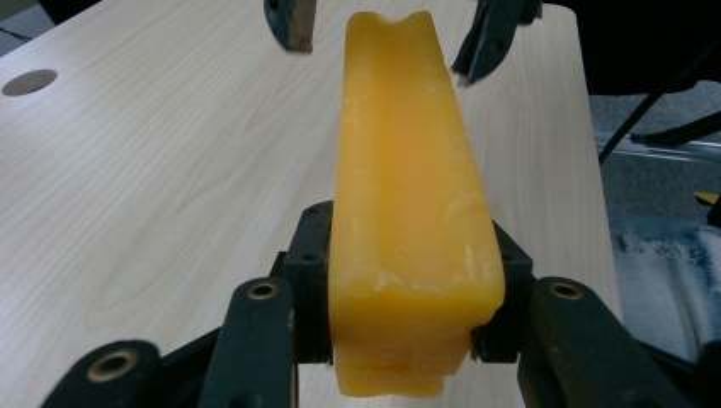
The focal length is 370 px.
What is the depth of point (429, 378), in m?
0.082
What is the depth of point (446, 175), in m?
0.076
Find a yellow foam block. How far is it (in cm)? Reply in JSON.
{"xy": [417, 267], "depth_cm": 6.1}
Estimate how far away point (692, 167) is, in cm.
108.4
